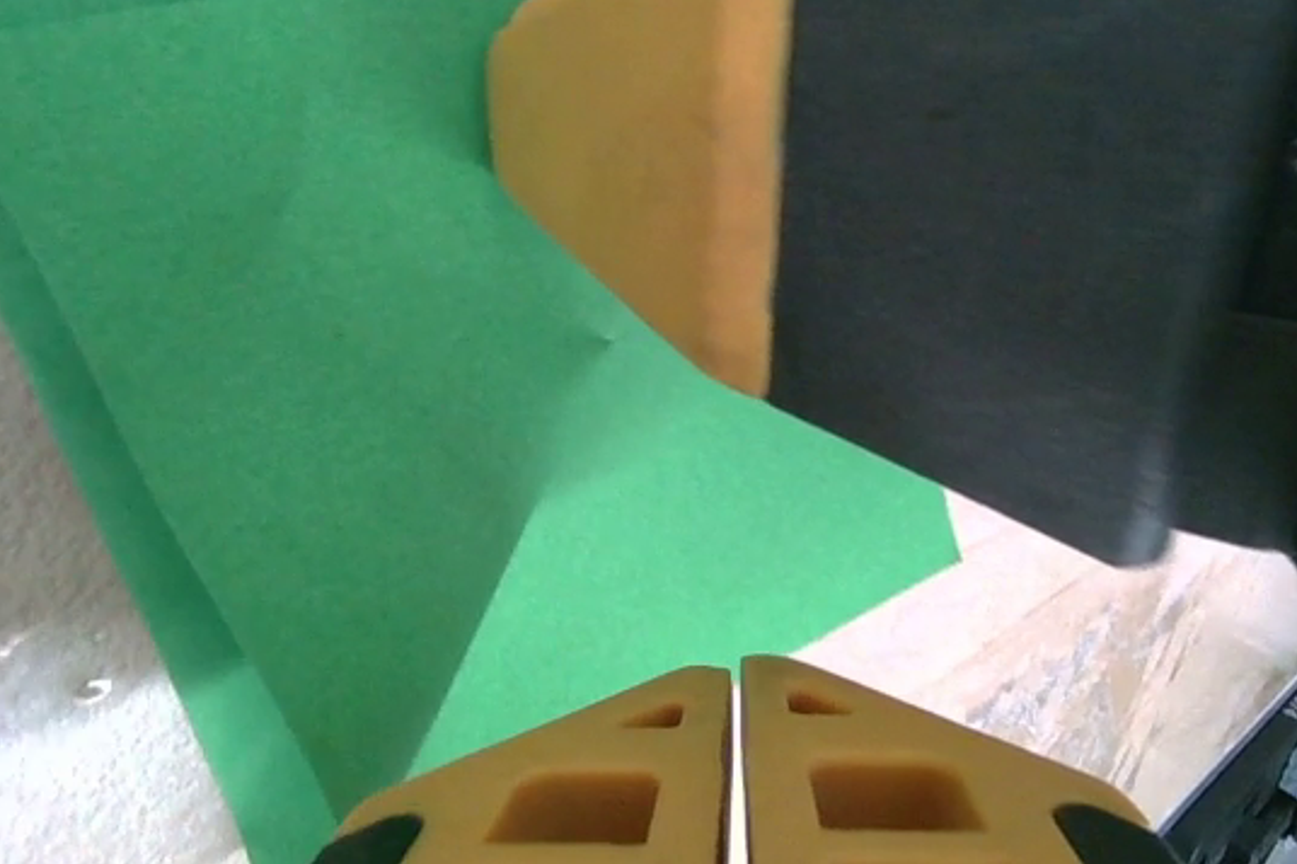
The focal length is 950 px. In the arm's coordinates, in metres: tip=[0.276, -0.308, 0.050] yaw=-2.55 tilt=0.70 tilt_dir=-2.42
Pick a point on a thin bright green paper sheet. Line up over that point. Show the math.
Thin bright green paper sheet: at (422, 504)
Where the gripper would land: (559, 556)
Offset right in the image: about -0.016 m
Offset up in the image: about 0.012 m
Image right, in the arm's axes = (cos(yaw), sin(yaw)) = (cos(-2.55), sin(-2.55)) = (-0.830, -0.558)
Image up, in the arm's axes = (-sin(yaw), cos(yaw)) = (0.558, -0.830)
Move = offset right * image right + offset up * image up = -0.016 * (-0.830, -0.558) + 0.012 * (0.558, -0.830) = (0.020, -0.001) m
New position = tip + move = (0.276, -0.308) + (0.020, -0.001) = (0.296, -0.309) m
Distance to move = sqrt(0.020^2 + (-0.001)^2) = 0.02002 m
Lined up already (within 0.02 m)? 0.02002 >= 0.02, so no
